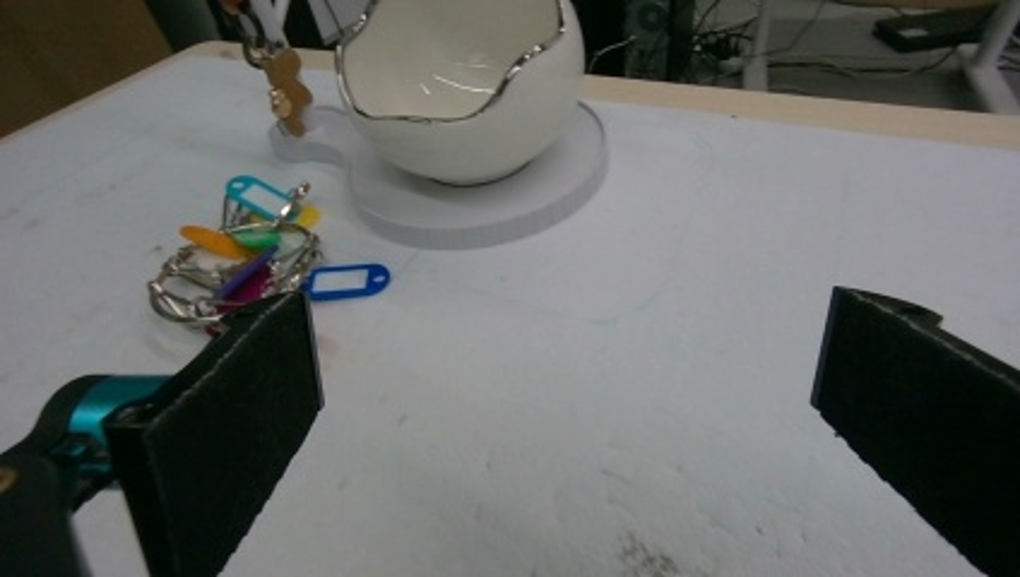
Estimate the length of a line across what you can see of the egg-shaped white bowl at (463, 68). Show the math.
Real span: about 12.5 cm
Edge pixels: (340, 92), (578, 92)
Apparent span = 578 - 340 = 238 px
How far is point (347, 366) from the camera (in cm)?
23.9
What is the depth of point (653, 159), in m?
0.323
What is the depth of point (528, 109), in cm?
25.4
